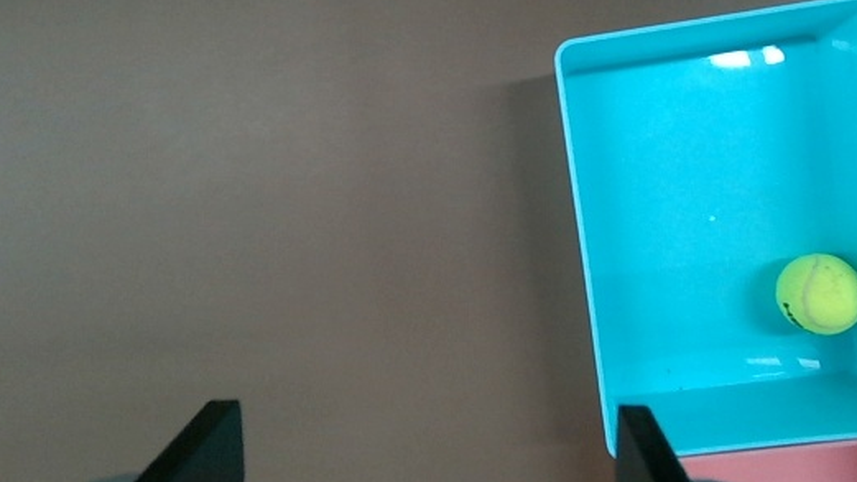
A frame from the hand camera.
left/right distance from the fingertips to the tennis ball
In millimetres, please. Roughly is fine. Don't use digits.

Right by two hundred eighty-six millimetres.

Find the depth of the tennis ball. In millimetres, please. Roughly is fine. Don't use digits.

Five hundred three millimetres.

